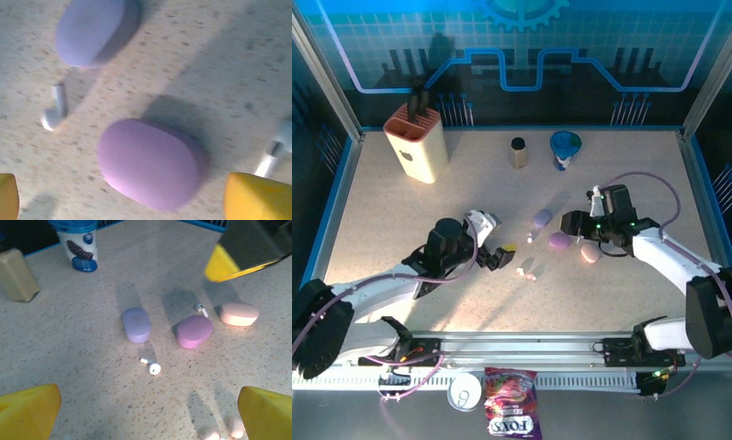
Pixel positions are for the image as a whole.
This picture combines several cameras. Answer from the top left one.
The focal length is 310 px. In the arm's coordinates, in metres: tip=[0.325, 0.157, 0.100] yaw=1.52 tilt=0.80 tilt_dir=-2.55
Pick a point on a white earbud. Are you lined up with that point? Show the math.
White earbud: pixel (54, 108)
Where the gripper would land, going straight down: (192, 163)
Error right in the image ≈ -0.106 m
Error up in the image ≈ 0.030 m
Image right, in the arm's axes = (cos(yaw), sin(yaw)) = (cos(1.52), sin(1.52)) = (0.051, 0.999)
Image up, in the arm's axes = (-sin(yaw), cos(yaw)) = (-0.999, 0.051)
Move = error right · image right + error up · image up = -0.106 · (0.051, 0.999) + 0.030 · (-0.999, 0.051) = (-0.035, -0.104) m
Target = tip + move = (0.325, 0.157) + (-0.035, -0.104) = (0.290, 0.053) m
Distance to move = √((-0.035)² + (-0.104)²) = 0.110 m
Lined up (within 0.02 m)? 0.110 ≥ 0.02, so no
